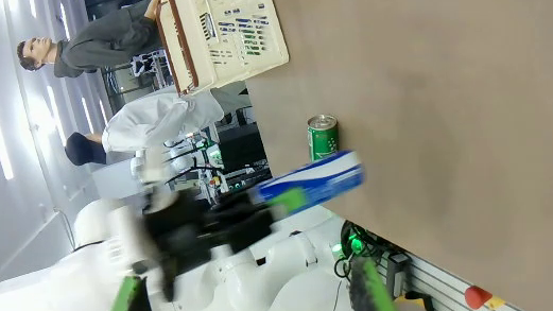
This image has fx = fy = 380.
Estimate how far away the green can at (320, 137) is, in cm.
67.1
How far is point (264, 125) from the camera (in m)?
1.10
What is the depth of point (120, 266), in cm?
39.3
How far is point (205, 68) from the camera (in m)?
0.71
